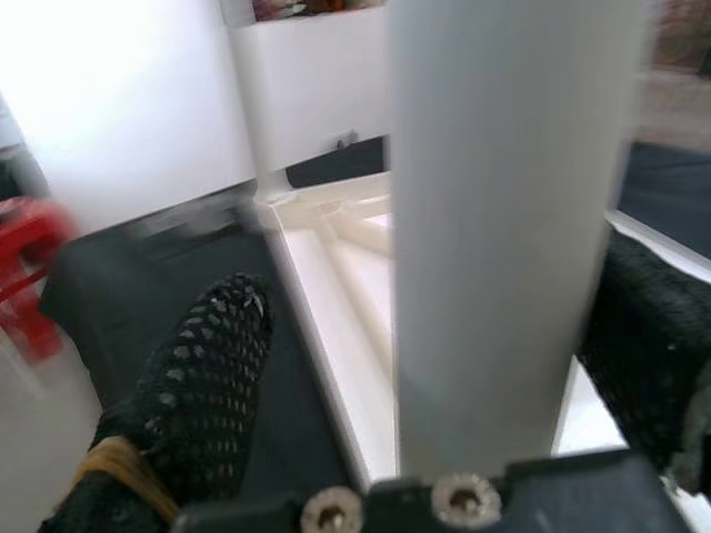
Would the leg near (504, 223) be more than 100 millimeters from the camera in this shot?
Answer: Nope.
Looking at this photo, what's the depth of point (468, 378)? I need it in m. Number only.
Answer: 0.075
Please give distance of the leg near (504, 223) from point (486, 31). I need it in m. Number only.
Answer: 0.025
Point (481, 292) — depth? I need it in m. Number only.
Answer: 0.068
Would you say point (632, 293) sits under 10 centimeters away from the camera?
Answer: Yep.
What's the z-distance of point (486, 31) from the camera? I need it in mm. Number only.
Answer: 59
